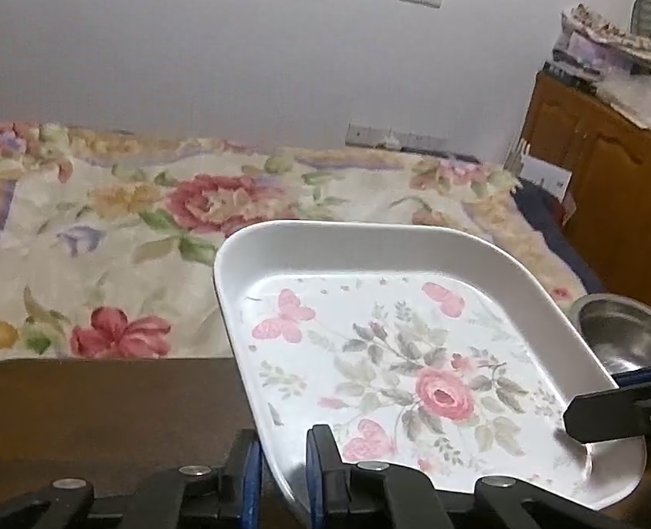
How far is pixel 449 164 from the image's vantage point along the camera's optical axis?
148.4 centimetres

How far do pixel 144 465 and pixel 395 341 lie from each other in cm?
14.8

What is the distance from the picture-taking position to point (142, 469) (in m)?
0.266

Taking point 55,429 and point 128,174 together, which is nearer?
point 55,429

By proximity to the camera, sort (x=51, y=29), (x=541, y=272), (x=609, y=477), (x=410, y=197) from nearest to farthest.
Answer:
(x=609, y=477) → (x=541, y=272) → (x=410, y=197) → (x=51, y=29)

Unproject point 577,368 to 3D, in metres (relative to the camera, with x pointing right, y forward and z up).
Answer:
(0.105, 0.219, -0.041)

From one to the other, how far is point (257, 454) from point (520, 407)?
121mm

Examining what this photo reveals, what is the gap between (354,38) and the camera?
6.645ft

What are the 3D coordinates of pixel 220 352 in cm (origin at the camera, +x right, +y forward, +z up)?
(-14.1, 76.0, -11.8)

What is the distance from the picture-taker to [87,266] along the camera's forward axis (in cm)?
85.1

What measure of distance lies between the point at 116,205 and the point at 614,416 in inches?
39.38

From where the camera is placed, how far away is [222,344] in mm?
773

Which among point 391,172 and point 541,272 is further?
point 391,172

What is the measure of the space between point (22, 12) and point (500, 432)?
2062 mm

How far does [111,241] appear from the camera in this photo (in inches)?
36.35

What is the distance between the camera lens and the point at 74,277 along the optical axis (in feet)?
2.686

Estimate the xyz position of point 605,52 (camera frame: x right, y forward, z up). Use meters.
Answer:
(1.092, 1.938, 0.838)

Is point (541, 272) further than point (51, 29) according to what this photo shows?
No

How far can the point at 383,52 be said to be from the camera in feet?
6.813

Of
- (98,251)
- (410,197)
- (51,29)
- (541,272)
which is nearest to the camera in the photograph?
(98,251)

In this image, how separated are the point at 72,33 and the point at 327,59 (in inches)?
36.49

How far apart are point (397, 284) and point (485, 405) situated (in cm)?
6.9

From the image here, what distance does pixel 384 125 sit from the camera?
2.241 m
